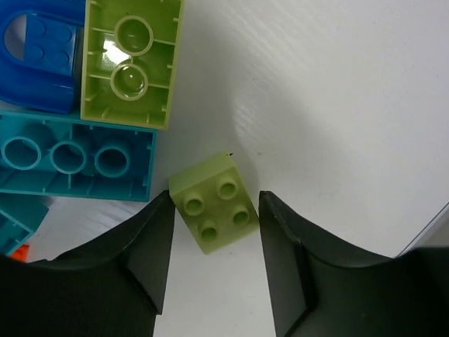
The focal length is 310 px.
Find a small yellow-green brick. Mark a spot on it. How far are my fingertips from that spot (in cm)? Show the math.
Where the fingertips would meet: at (215, 199), depth ≈ 14.9 cm
Small yellow-green brick: at (214, 207), depth ≈ 13.6 cm
Forward = object depth - fingertip depth = 13.6 - 14.9 = -1.3 cm
Right of the fingertips ≈ 0.0 cm
Down from the fingertips ≈ 0.2 cm
Total distance = sqrt(forward^2 + right^2 + down^2) = sqrt((-1.3)^2 + 0.0^2 + 0.2^2) = 1.3 cm
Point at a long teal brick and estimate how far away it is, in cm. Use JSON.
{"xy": [64, 159], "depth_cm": 11.5}
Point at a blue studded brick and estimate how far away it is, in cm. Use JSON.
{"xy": [49, 46], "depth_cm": 10.2}
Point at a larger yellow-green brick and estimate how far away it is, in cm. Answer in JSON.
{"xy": [131, 60], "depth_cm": 10.6}
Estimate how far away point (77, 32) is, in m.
0.103
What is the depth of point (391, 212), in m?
0.182
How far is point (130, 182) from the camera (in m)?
0.125
